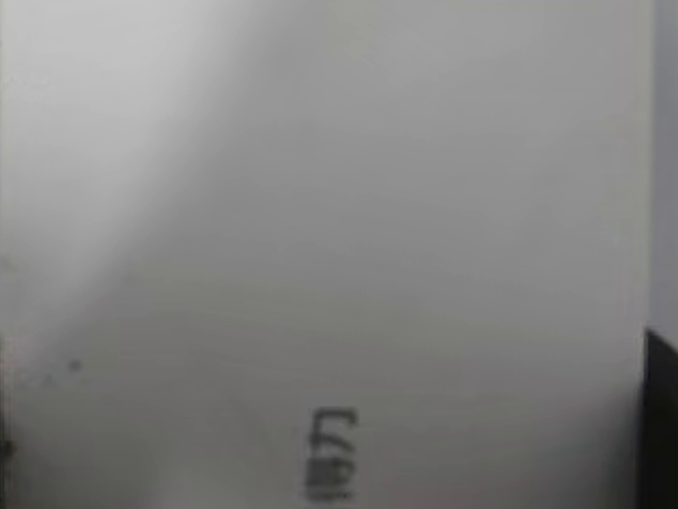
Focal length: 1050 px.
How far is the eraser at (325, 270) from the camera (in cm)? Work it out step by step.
Physical span ≈ 5.9 cm
Endpoints: (5, 270), (646, 270)
Apparent span = 646 - 5 = 641 px
Distance from the camera = focal length × physical span / apparent span = 1050 × 5.9 / 641 = 9.7 cm
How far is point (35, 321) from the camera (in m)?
0.096
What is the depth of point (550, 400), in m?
0.098
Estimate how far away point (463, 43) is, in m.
0.096
